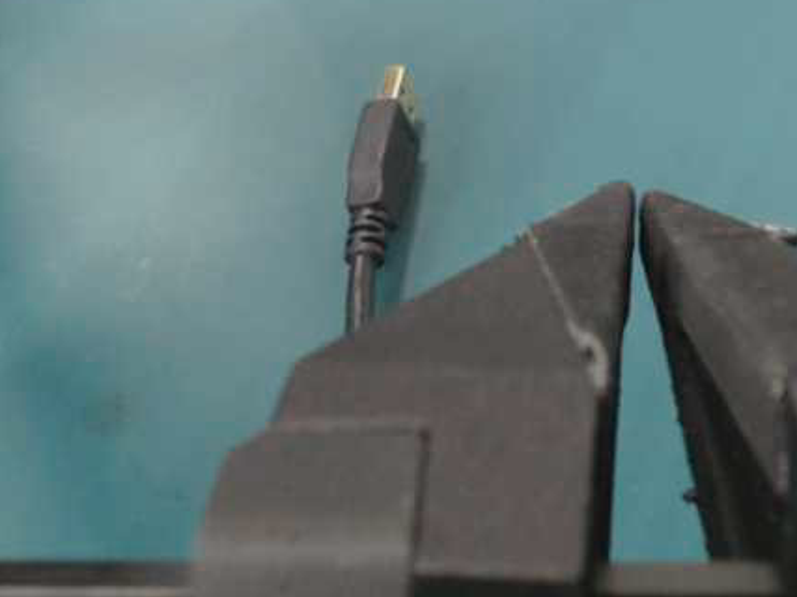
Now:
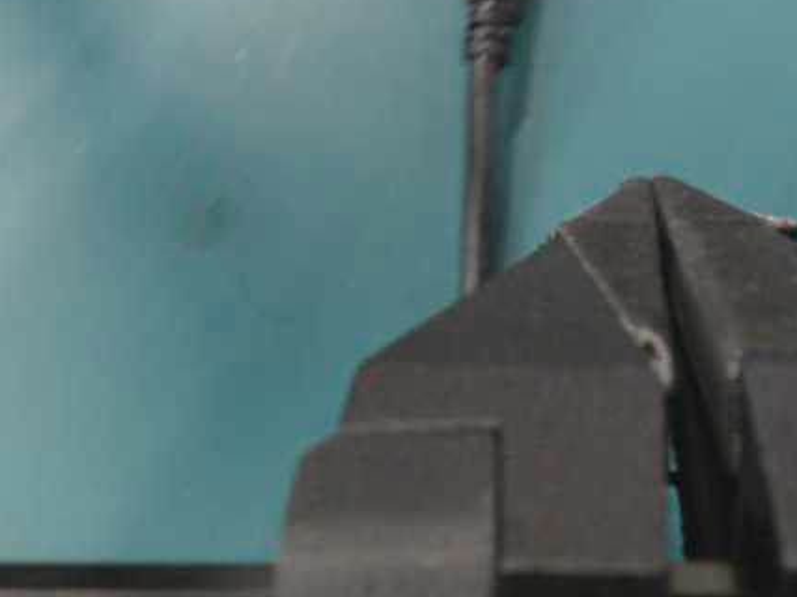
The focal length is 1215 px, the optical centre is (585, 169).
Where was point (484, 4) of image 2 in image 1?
[363, 212]
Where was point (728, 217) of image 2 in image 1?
on the gripper
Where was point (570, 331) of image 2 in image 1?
on the gripper
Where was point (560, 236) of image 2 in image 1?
on the gripper
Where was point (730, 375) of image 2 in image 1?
on the gripper
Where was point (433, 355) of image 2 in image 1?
on the gripper
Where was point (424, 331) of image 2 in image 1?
on the gripper
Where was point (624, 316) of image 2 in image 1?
on the gripper
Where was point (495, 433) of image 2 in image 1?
on the gripper
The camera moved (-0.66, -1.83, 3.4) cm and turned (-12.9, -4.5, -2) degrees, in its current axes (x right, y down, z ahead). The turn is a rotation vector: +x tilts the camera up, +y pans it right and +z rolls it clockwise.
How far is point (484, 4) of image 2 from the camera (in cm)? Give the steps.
In image 1: (363, 212)
Lens distortion: small
With the camera's turn undone = (363, 212) rotated by (12.9, 4.5, 2) degrees = (461, -70)
Shift in y = -70 − 4 = -74 px
Pixels from centre = -70 − 169 = -239 px
Depth = (focal length × move down − pixels from centre × move ahead) ÷ shift = (1215 × (-1.83) − (-239) × 3.4) ÷ (-74) = (-2223.45 − (-812.6)) ÷ (-74) = -1410.85 ÷ (-74) = 19.1 cm
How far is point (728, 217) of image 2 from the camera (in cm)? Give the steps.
In image 1: it moves with the camera, so can't triangulate
Depth by eye ≈ 13.1 cm
